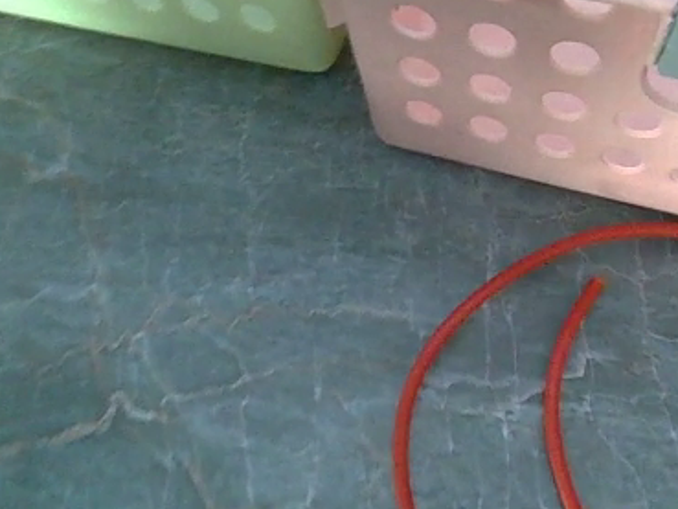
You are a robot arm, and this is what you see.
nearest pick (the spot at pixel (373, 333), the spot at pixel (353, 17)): The spot at pixel (353, 17).
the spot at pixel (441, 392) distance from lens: 6 in.
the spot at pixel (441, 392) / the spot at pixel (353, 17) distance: 3 in.
